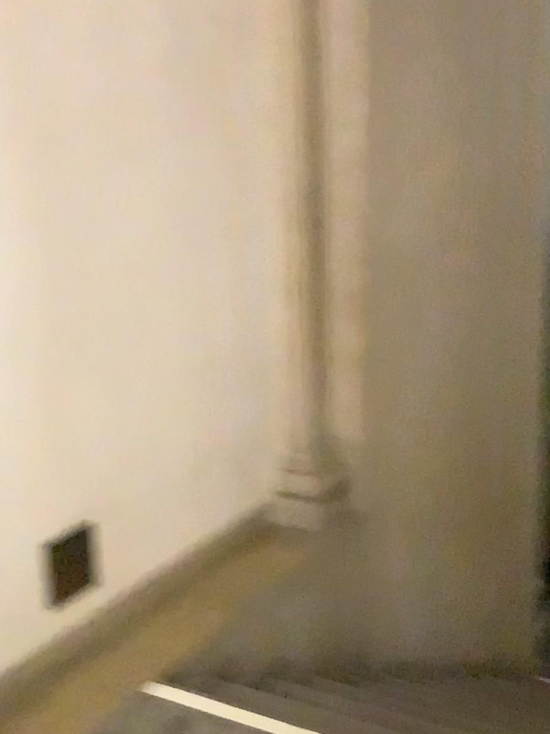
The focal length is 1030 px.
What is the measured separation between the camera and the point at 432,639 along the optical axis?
4.44 meters

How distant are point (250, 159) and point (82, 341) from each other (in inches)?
40.2

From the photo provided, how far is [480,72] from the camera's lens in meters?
4.39

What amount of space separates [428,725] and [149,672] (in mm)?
961

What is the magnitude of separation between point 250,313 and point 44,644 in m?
1.35

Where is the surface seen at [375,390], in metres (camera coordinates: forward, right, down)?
(3.92, 0.38, 0.09)

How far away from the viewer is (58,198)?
2751 millimetres

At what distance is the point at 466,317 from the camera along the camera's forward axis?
14.8 feet

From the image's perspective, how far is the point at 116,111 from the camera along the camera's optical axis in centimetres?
292

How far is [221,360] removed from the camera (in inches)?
138

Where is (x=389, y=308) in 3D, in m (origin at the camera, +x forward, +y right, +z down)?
(3.91, 0.44, -0.22)

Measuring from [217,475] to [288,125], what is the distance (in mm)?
1261

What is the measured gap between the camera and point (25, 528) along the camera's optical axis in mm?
2767

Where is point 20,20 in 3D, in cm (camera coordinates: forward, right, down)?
(257, -64, -87)

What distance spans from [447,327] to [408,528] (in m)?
0.88

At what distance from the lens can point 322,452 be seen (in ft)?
12.8

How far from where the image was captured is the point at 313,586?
12.1ft
